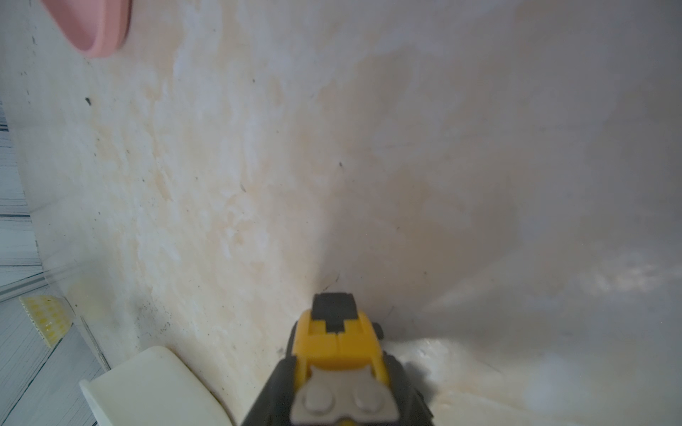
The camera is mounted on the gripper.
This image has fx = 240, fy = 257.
Question: How far is point (161, 264) from me, looking through this camera, in m? Leave out the unit.
Answer: 0.199

Question: How far away does point (483, 105) sit from the point where this was shot, in m? Leave out the unit.
Answer: 0.062

Question: What distance is point (534, 262) from the camera at, in m? Leave out the unit.
Answer: 0.067

Question: Which of these is closer to the viewer: point (314, 153) or point (155, 53)?
Answer: point (314, 153)

